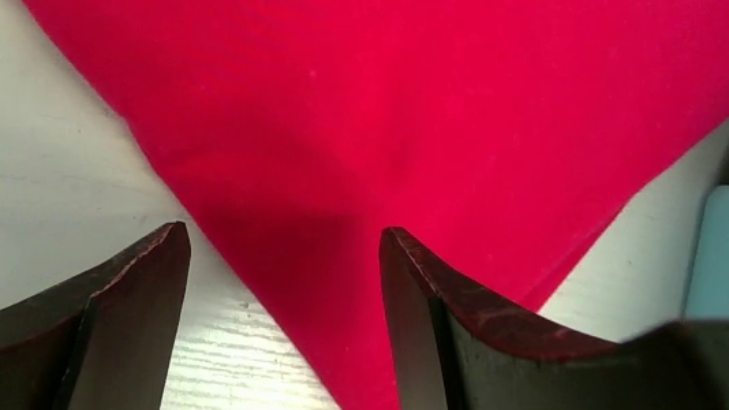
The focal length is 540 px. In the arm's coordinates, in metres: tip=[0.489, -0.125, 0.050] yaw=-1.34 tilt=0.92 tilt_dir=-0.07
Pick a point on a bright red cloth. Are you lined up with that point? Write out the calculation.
Bright red cloth: pixel (458, 45)
Where the gripper would land, going straight down: (267, 231)
Gap right in the image: about 0.060 m
Gap up in the image: about 0.059 m
Image right, in the arm's axes = (cos(yaw), sin(yaw)) = (cos(-1.34), sin(-1.34)) = (0.229, -0.973)
Image up, in the arm's axes = (-sin(yaw), cos(yaw)) = (0.973, 0.229)
Move = gap right * image right + gap up * image up = 0.060 * (0.229, -0.973) + 0.059 * (0.973, 0.229) = (0.071, -0.045) m
Goal = tip + move = (0.489, -0.125) + (0.071, -0.045) = (0.560, -0.170) m
Length of the move = sqrt(0.071^2 + (-0.045)^2) = 0.084 m
Lined up (within 0.02 m)? 0.084 >= 0.02, so no
